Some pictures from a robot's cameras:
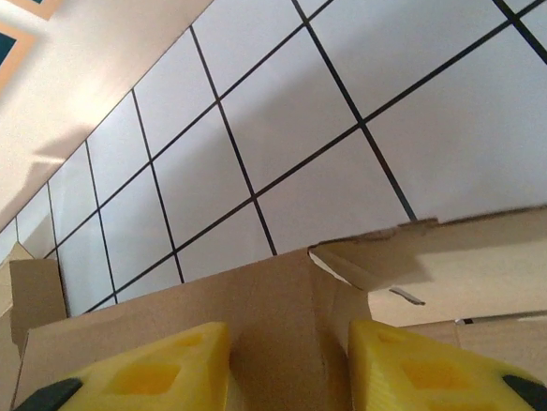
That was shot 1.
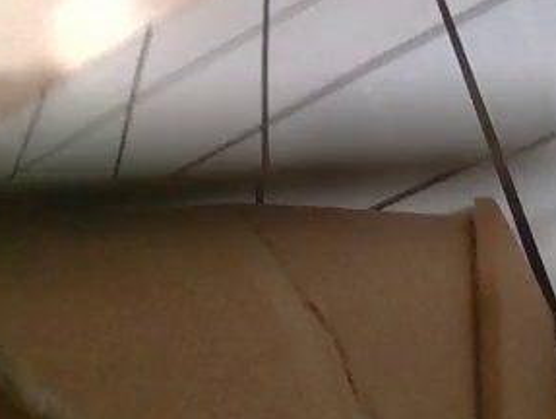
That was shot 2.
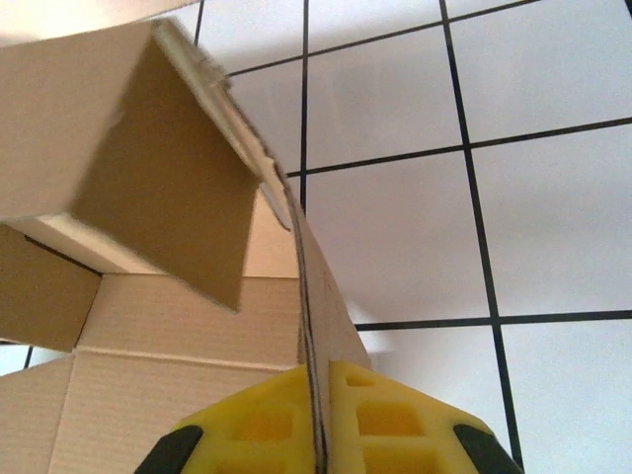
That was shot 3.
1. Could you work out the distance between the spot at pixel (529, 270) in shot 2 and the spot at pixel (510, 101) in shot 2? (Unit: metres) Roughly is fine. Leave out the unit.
0.09
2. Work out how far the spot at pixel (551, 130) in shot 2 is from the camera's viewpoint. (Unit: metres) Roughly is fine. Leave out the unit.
0.26
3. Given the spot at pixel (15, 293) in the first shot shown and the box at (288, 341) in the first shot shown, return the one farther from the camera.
spot at pixel (15, 293) in the first shot shown
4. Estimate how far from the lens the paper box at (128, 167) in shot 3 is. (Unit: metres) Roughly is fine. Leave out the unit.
0.07
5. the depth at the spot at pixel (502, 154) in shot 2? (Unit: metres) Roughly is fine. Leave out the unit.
0.26
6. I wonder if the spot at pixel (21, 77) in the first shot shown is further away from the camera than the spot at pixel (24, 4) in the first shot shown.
Yes
